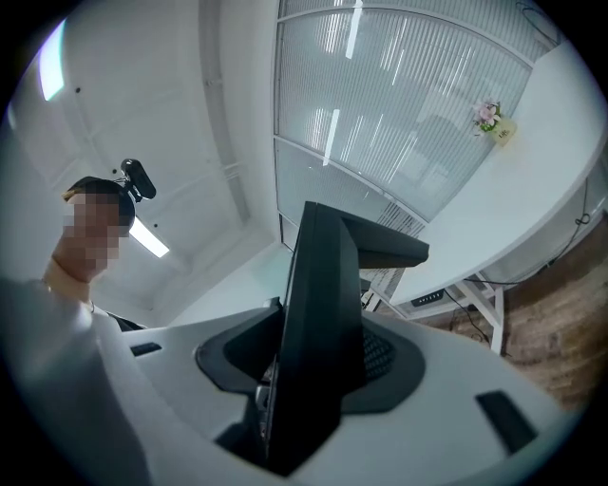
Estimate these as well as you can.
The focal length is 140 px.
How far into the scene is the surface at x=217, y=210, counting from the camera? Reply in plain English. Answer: Roughly 2.38 m from the viewpoint.
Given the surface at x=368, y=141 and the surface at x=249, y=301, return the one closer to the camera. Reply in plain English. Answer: Should be the surface at x=368, y=141.
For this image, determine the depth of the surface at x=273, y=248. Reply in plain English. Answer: Somewhere near 2.74 m.
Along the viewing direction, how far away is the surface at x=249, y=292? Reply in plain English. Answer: Depth: 2.28 m.
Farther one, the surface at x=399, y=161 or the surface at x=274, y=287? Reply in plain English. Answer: My answer is the surface at x=274, y=287.
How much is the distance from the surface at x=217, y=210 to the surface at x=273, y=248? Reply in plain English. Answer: It comes to 1.29 m.
